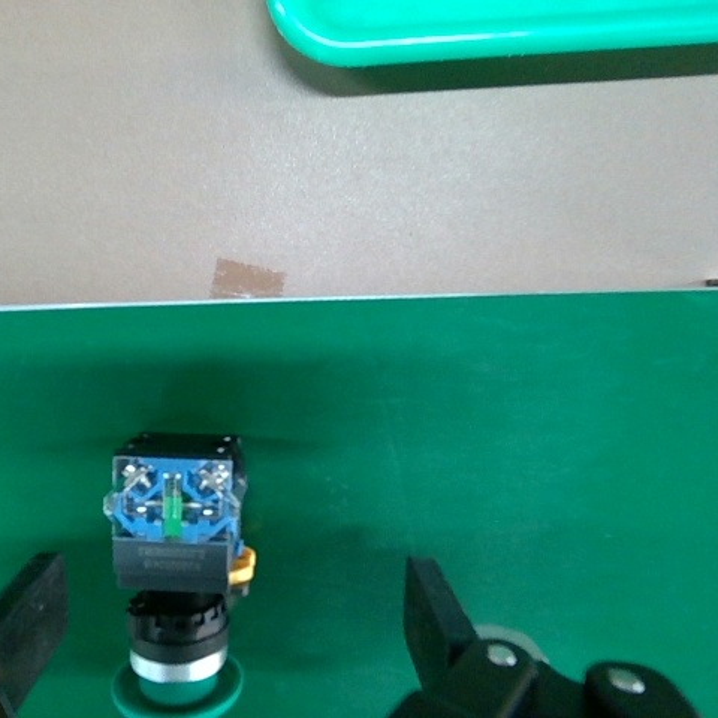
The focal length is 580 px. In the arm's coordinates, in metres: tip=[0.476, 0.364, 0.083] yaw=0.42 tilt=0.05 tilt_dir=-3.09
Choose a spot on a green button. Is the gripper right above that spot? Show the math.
Green button: pixel (172, 569)
Spot straight below the gripper: (240, 572)
Offset right in the picture ≈ -0.015 m
Offset up in the picture ≈ 0.008 m
Picture right, in the arm's axes = (cos(yaw), sin(yaw)) = (cos(0.42), sin(0.42)) = (0.913, 0.408)
Picture up, in the arm's axes = (-sin(yaw), cos(yaw)) = (-0.408, 0.913)
Move = offset right · picture right + offset up · picture up = -0.015 · (0.913, 0.408) + 0.008 · (-0.408, 0.913) = (-0.017, 0.001) m
Target = tip + move = (0.476, 0.364) + (-0.017, 0.001) = (0.459, 0.365) m
Distance to move = √((-0.017)² + 0.001²) = 0.017 m
Lined up (within 0.02 m)? 0.017 < 0.02, so yes
